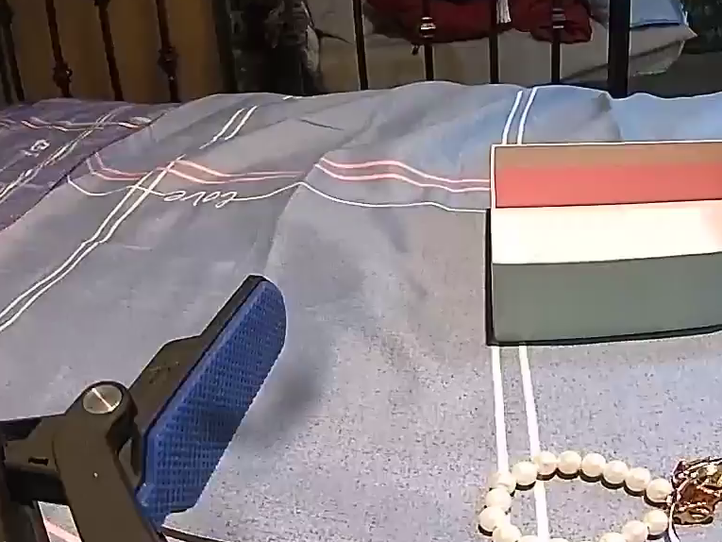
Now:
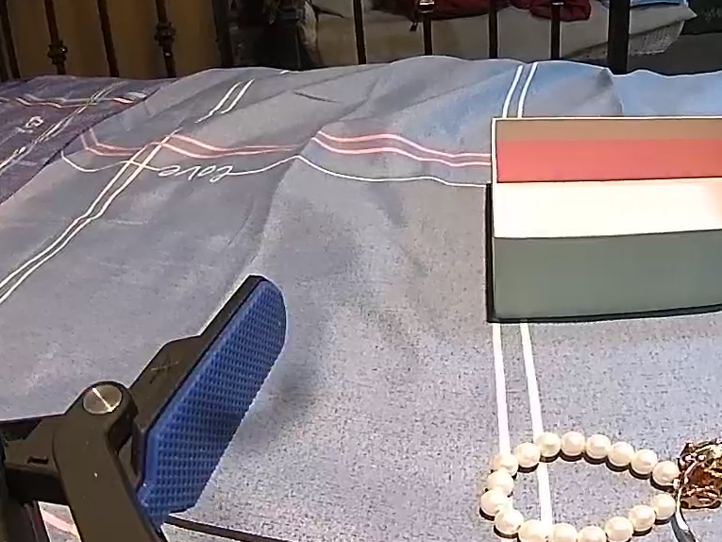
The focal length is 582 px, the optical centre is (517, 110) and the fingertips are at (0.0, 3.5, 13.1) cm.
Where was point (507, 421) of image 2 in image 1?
[505, 441]
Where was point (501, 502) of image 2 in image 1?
[499, 519]
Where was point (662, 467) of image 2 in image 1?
[655, 485]
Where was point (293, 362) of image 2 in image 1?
[296, 376]
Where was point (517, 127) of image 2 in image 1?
[517, 153]
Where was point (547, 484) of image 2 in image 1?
[543, 501]
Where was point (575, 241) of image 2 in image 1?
[573, 265]
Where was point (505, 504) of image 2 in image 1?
[503, 520]
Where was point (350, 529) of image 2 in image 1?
out of view
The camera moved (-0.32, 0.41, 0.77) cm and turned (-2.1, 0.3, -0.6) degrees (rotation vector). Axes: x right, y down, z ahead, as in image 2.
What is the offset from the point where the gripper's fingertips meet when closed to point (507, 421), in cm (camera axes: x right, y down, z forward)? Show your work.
Same point in image 1: (505, 441)
Lens distortion: too large to triangulate
Depth by eye: about 20.6 cm
Right of the camera: about -0.4 cm
Down from the camera: about 12.2 cm
From the fingertips = (right, down, depth) - fingertips = (-0.4, 12.2, 20.6) - (0.0, 3.5, 13.1) = (-0.4, 8.7, 7.5) cm
Between the fingers? no
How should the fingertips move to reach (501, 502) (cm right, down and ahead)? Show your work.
Same point in image 1: (499, 519)
Lens distortion: too large to triangulate
Depth by eye: about 16.3 cm
Right of the camera: about -0.5 cm
Down from the camera: about 13.2 cm
From the fingertips = (right, down, depth) - fingertips = (-0.5, 13.2, 16.3) - (0.0, 3.5, 13.1) = (-0.5, 9.7, 3.2) cm
Between the fingers? no
